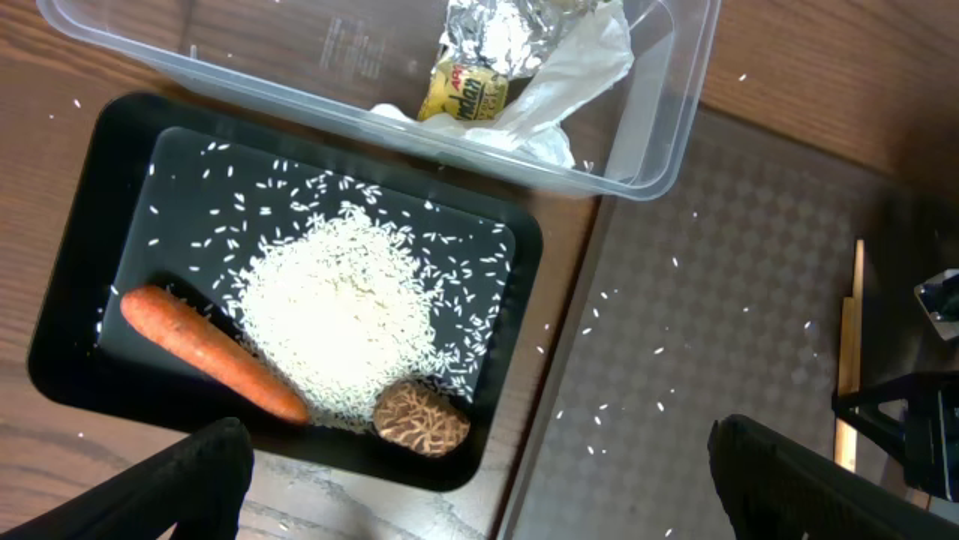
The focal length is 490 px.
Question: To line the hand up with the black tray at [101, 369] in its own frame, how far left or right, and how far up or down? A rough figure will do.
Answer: Left: 0.25 m / down: 0.13 m

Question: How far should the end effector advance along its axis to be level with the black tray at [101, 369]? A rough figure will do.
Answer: Approximately 0.18 m

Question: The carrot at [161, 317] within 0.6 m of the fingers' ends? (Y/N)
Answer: Y

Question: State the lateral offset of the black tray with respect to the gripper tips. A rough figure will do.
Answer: Left: 0.25 m

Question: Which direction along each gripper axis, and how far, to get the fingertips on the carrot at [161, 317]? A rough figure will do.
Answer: Left: 0.20 m / down: 0.08 m / forward: 0.18 m

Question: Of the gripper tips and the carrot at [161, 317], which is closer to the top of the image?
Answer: The carrot at [161, 317]

